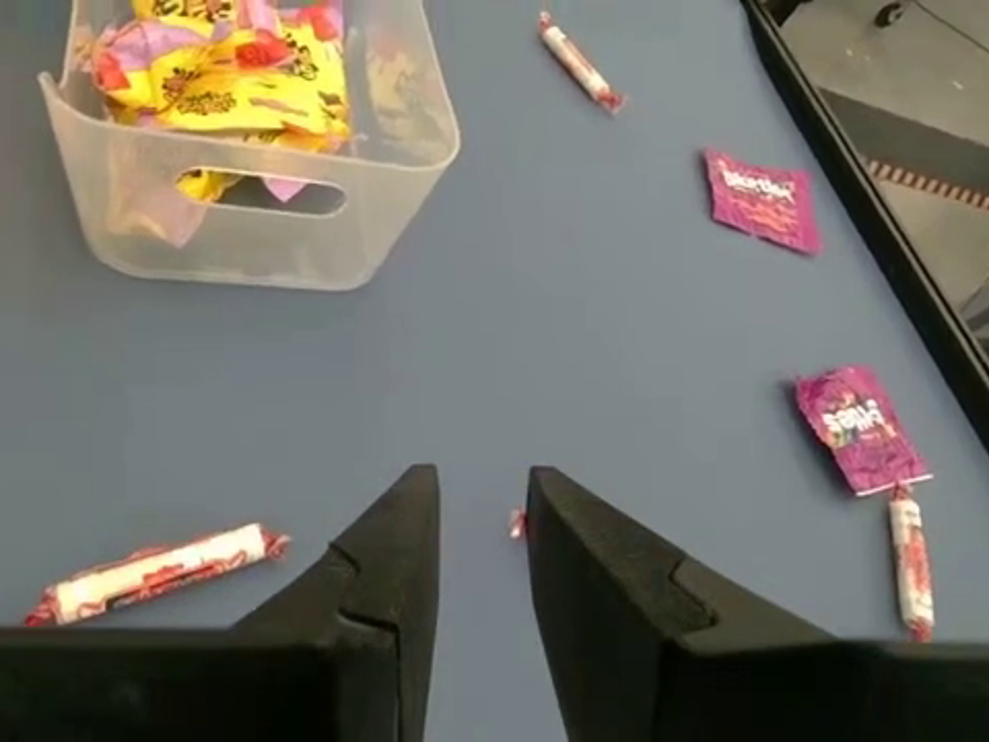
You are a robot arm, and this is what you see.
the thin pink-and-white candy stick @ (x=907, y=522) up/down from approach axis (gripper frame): 0.13 m down
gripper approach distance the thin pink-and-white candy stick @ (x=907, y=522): 0.19 m
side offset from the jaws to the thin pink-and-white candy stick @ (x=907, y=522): 0.23 m to the right
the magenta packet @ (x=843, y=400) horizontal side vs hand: right
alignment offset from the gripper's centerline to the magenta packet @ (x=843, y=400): 0.22 m to the right / 0.09 m down
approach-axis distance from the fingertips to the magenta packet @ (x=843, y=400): 0.24 m
